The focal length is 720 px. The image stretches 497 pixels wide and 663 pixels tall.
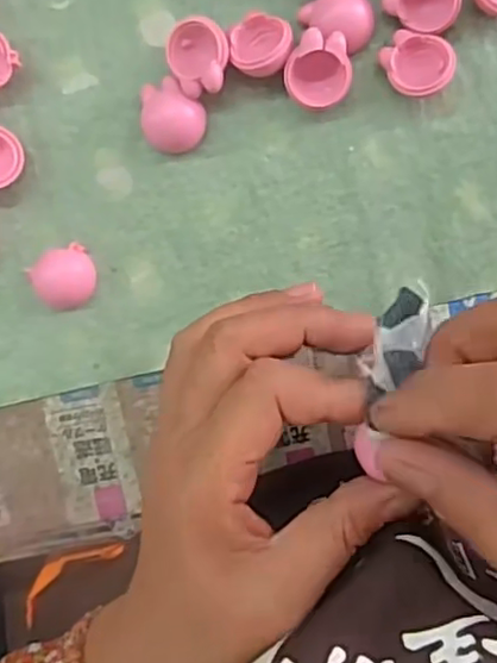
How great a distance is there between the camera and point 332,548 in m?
0.259

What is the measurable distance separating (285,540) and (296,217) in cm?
14.8

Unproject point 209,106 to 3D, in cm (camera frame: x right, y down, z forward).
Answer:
(-1.8, -10.5, 32.9)

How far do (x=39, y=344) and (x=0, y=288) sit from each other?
0.107 ft

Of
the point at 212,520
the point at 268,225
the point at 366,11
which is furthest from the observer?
the point at 268,225

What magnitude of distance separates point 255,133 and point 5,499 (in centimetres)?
21.7

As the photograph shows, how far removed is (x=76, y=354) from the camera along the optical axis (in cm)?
35.8

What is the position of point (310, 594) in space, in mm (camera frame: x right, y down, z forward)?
(22, 90, 258)

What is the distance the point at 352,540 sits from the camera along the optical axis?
0.261 meters

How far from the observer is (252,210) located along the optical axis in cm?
33.7

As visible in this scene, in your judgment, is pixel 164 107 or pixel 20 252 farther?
pixel 20 252

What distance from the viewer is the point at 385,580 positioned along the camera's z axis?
24.9 centimetres

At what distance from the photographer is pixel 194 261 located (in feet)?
1.130

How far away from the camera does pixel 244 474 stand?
0.248 metres

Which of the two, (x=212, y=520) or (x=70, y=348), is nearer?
(x=212, y=520)

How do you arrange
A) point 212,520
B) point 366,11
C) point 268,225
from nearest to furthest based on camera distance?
point 212,520
point 366,11
point 268,225

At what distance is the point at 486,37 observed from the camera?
31.0cm

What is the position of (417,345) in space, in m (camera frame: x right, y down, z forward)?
(0.059, 0.005, 0.247)

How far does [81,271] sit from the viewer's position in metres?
0.347

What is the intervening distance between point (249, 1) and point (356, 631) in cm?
26.2

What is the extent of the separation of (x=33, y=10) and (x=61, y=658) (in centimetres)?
27.8

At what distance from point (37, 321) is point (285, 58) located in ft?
0.560

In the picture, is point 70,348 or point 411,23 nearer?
point 411,23
